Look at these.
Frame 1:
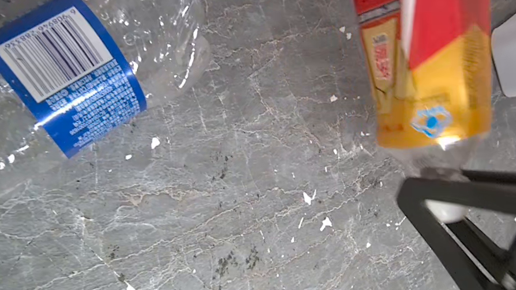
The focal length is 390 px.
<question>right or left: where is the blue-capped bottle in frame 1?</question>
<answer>left</answer>
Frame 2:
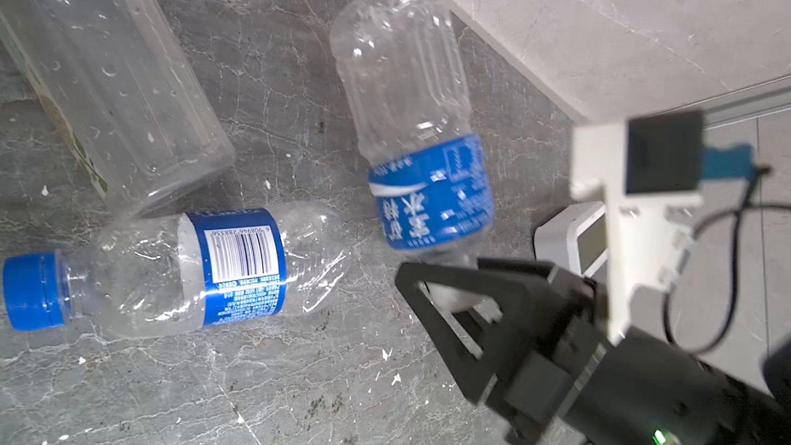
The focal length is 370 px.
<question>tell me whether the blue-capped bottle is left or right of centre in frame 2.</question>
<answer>left</answer>
